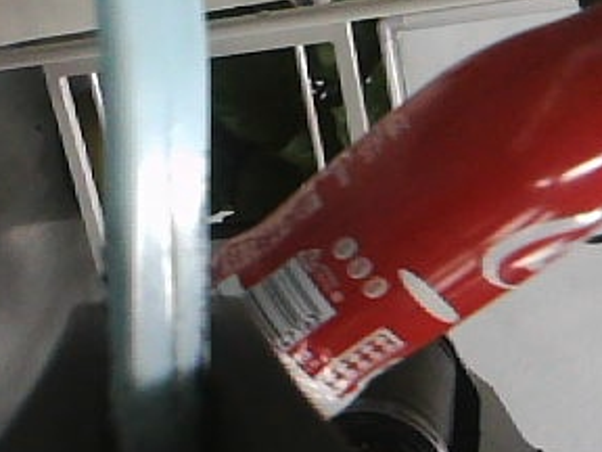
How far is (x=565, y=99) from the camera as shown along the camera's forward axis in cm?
29.2

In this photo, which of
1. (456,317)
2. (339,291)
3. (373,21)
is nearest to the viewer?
(456,317)

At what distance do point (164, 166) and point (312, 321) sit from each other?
255 mm

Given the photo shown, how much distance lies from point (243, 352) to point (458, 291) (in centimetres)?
14.3

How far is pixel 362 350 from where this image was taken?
34.5cm

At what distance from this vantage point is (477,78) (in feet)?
0.822

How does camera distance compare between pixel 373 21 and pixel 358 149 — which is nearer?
pixel 358 149

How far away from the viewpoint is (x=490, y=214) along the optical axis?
0.772 ft

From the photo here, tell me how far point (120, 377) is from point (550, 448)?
4.107ft

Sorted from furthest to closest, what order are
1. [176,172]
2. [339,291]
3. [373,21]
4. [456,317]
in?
[373,21]
[339,291]
[456,317]
[176,172]

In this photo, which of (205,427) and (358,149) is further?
(358,149)

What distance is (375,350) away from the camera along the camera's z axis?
346 millimetres

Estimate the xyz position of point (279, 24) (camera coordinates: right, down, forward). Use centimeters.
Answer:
(-2.2, -22.3, 113.8)

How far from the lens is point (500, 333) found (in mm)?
1242

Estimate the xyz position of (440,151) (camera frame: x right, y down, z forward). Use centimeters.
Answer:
(3.1, -1.7, 23.8)

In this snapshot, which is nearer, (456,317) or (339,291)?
(456,317)

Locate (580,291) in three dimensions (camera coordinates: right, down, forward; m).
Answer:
(0.300, 0.068, 1.205)

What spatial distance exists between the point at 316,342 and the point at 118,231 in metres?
0.257

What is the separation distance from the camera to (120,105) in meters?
0.086

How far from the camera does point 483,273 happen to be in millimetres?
242

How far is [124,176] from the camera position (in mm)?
88

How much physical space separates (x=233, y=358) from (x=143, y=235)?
0.021 m
